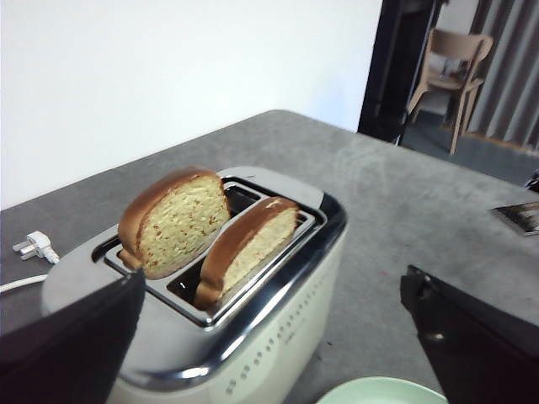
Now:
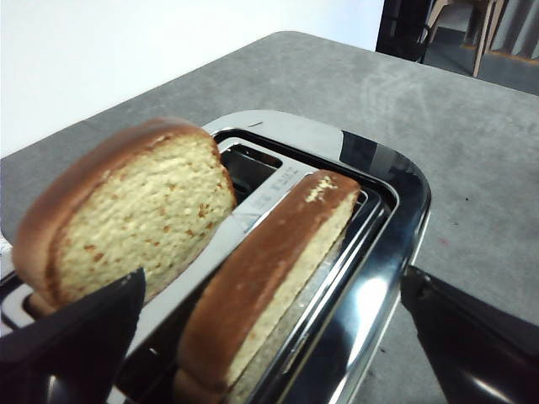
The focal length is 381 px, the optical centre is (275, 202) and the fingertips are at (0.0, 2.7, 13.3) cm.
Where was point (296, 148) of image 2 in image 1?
[270, 190]
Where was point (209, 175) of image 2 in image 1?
[217, 199]
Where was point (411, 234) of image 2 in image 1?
[330, 239]
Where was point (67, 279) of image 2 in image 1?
[144, 241]
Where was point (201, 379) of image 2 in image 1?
[211, 279]
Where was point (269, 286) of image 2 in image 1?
[245, 239]
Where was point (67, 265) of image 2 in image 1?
[145, 233]
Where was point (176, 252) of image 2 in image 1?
[194, 242]
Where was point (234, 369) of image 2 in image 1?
[227, 279]
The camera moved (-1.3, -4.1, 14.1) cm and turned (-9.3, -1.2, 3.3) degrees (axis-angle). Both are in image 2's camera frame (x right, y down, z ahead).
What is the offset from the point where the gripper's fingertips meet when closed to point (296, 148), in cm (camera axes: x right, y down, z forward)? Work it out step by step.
In image 1: (270, 190)
Lens distortion: small
Corrected for the turn = (270, 190) rotated by (9.3, 1.2, -3.3) degrees = (275, 127)
Disparity in x = 275 - 296 = -21 px
Pixels from centre = 275 - 275 = 0 px
Depth = (focal length * move right - pixels from centre * move ahead) / disparity = (381 * (-1.3) - 0 * 14.1) / (-21) = (-495.3 - 0) / (-21) = -495.3 / (-21) = 23.6 cm
Right of the camera = (x - centre x) * depth / focal length = (296 - 275) * 23.6 / 381 = 1.3 cm
Down from the camera = (y - centre y) * depth / focal length = (148 - 202) * 23.6 / 381 = -3.3 cm
Offset = (right, down, depth) - fingertips = (1.3, -3.3, 23.6) - (0.0, 2.7, 13.3) = (1.3, -6.0, 10.3) cm
Between the fingers? no
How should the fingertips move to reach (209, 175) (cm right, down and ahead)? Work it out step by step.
In image 1: (217, 199)
Lens distortion: small
Corrected for the turn = (217, 199) rotated by (9.3, 1.2, -3.3) degrees = (223, 140)
Disparity in y = 140 - 175 = -35 px
Pixels from centre = 140 - 202 = -62 px
Depth = (focal length * move down - pixels from centre * move ahead) / disparity = (381 * (-4.1) - (-62) * 14.1) / (-35) = (-1562.1 - (-874.2)) / (-35) = -687.9 / (-35) = 19.7 cm
Right of the camera = (x - centre x) * depth / focal length = (209 - 275) * 19.7 / 381 = -3.4 cm
Down from the camera = (y - centre y) * depth / focal length = (175 - 202) * 19.7 / 381 = -1.4 cm
Offset = (right, down, depth) - fingertips = (-3.4, -1.4, 19.7) - (0.0, 2.7, 13.3) = (-3.4, -4.1, 6.4) cm
Between the fingers? no
